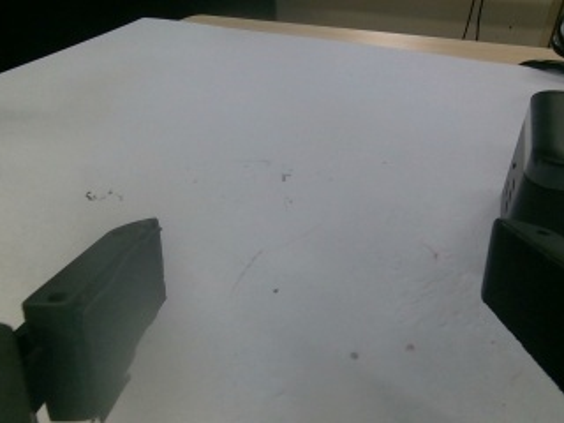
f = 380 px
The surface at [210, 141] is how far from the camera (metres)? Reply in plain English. Measured from the camera, the surface at [210, 141] is 0.289 metres away.
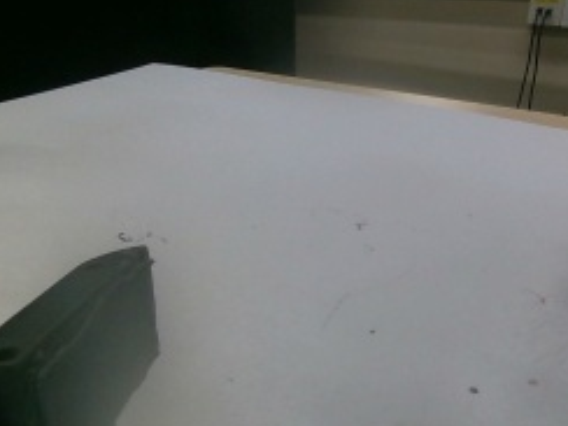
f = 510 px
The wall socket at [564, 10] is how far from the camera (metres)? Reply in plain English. Measured from the camera, the wall socket at [564, 10] is 1.269 metres away.
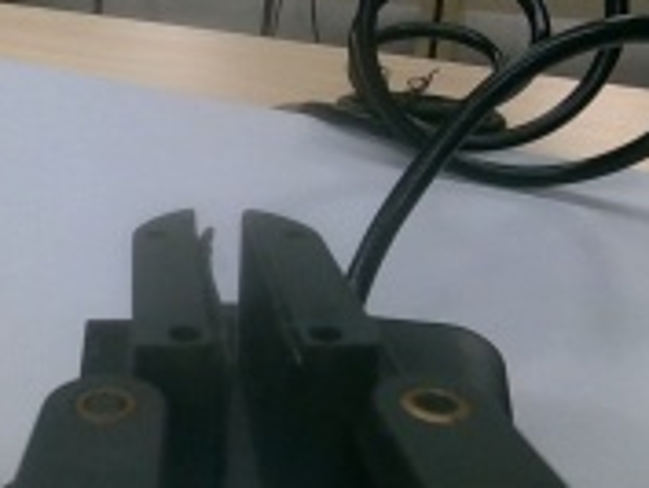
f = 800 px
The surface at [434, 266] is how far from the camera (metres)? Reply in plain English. Measured from the camera, the surface at [434, 266] is 0.260 metres away.
